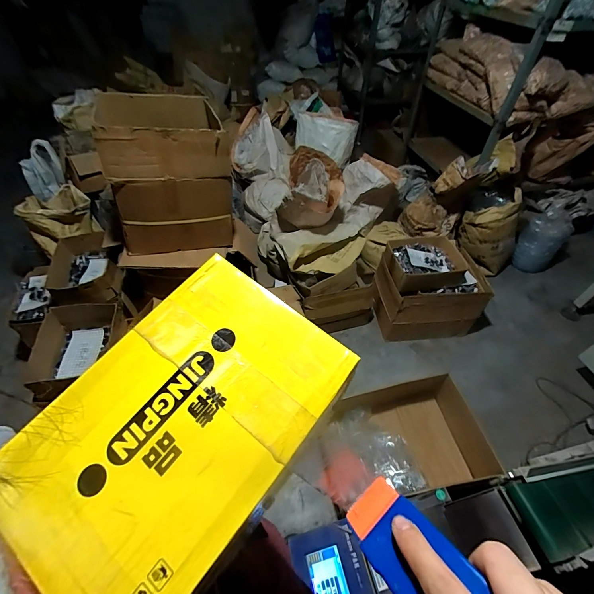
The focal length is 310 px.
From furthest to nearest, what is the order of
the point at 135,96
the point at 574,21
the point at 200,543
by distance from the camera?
1. the point at 574,21
2. the point at 135,96
3. the point at 200,543

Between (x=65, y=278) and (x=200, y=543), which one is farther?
(x=65, y=278)

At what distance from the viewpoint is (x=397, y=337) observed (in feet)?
5.460

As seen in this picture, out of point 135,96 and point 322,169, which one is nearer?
point 135,96

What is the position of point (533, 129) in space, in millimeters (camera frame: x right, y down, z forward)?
(1153, -817, 1527)

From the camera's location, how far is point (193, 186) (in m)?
1.068

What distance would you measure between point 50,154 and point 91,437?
1.824m

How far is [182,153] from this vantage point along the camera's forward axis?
987 millimetres

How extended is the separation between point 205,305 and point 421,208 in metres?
1.619

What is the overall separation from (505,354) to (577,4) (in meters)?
1.538

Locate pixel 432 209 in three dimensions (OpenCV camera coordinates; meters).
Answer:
(0.697, -0.452, 1.613)

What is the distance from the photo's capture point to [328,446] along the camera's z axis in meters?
1.327

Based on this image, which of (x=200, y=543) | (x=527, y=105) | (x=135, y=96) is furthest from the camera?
(x=527, y=105)

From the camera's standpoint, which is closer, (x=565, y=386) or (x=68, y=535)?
(x=68, y=535)

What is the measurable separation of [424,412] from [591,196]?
1.890 metres

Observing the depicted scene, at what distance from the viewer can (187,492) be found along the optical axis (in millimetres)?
217

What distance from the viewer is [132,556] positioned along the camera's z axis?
0.667 ft

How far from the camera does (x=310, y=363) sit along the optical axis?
250mm

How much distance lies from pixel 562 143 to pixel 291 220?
1.475 meters

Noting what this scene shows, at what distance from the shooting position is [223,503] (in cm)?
21.3

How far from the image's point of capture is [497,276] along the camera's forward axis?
6.616ft

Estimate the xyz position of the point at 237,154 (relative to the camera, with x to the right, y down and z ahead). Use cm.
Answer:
(-35.7, -85.9, 188.7)

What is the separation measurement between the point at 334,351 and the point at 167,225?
1066 mm
